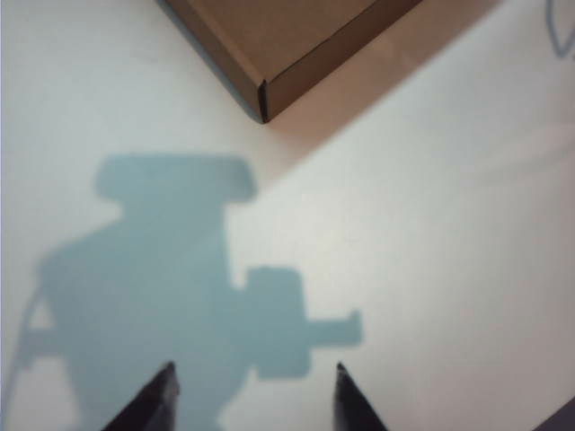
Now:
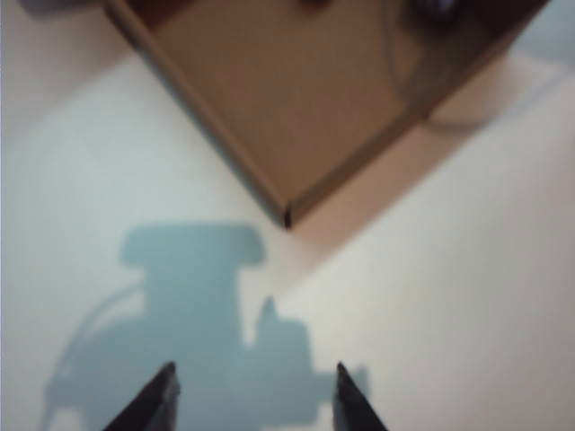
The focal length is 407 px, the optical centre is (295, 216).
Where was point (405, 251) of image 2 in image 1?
[397, 148]
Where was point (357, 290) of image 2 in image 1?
[342, 191]
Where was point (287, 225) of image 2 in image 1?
[264, 115]
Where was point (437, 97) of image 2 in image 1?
out of view
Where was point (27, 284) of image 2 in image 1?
out of view
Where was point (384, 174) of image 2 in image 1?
[377, 57]
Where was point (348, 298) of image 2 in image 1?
[331, 199]
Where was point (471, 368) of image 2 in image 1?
[460, 273]
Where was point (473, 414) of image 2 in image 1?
[459, 319]
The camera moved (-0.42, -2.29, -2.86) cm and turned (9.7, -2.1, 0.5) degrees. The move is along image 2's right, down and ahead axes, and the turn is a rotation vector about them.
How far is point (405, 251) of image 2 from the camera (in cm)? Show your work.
Match in image 1: (397, 148)
Lens distortion: small
Corrected for the turn = (397, 148) rotated by (-9.7, 2.1, -0.5) degrees = (411, 216)
Shift in y = 216 - 251 = -35 px
Pixels from centre = 216 - 216 = 0 px
Depth = (focal length * move down - pixels from centre * move ahead) / shift = (407 * (-2.29) - 0 * (-2.86)) / (-35) = (-932.03 - 0) / (-35) = -932.03 / (-35) = 26.6 cm
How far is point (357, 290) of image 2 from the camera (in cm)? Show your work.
Match in image 1: (342, 191)
Lens distortion: small
Corrected for the turn = (342, 191) rotated by (-9.7, 2.1, -0.5) degrees = (358, 260)
Shift in y = 260 - 290 = -30 px
Pixels from centre = 260 - 216 = 44 px
Depth = (focal length * move down - pixels from centre * move ahead) / shift = (407 * (-2.29) - 44 * (-2.86)) / (-30) = (-932.03 - (-125.84)) / (-30) = -806.19 / (-30) = 26.9 cm
